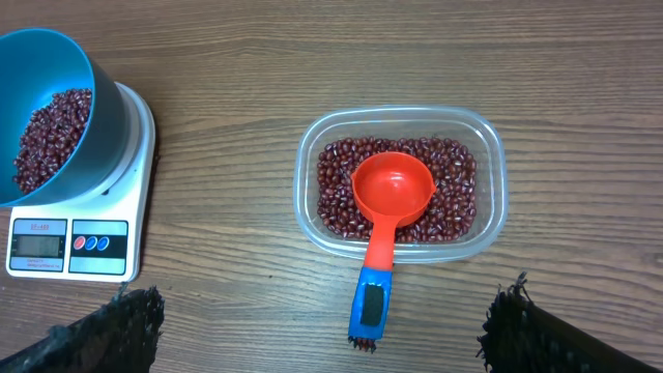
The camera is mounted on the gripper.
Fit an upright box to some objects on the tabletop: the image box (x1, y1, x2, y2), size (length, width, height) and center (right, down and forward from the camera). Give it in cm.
- clear plastic container: [293, 106, 508, 263], [15.8, 12.1, 7.6], [5.5, 0.4, 29.4] cm

